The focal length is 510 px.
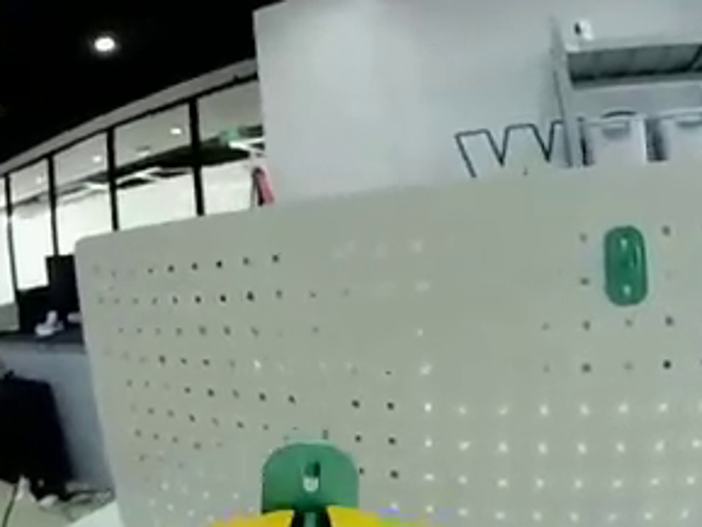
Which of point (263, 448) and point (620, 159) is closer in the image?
point (263, 448)

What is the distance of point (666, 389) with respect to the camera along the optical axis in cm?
25.9

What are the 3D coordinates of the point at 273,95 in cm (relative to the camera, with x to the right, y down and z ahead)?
(-44.3, -98.3, 286.9)

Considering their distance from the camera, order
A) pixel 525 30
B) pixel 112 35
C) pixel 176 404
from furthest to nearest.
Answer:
1. pixel 112 35
2. pixel 525 30
3. pixel 176 404

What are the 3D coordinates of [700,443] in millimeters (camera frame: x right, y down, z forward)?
(218, 108, 249)

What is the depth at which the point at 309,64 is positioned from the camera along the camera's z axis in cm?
278.1

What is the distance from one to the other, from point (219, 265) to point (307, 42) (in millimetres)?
2720

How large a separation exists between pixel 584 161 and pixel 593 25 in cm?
96.9

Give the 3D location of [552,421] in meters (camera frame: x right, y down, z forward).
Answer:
(0.126, 0.096, 0.290)

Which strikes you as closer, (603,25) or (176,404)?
(176,404)

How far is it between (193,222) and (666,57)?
2.395 meters

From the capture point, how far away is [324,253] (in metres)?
0.345

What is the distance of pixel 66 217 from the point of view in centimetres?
465.0

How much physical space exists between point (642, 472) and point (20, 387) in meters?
2.647

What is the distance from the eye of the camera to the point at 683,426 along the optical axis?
10.00 inches

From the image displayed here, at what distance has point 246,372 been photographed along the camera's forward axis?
0.381m

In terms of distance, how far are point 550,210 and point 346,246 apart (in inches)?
5.23

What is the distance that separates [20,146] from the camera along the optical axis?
451.4 centimetres

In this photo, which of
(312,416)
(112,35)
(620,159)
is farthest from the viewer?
(112,35)

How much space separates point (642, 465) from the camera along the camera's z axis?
10.46 inches

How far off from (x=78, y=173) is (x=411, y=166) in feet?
11.562

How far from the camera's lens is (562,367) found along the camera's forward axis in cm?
28.6

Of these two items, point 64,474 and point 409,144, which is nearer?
point 64,474
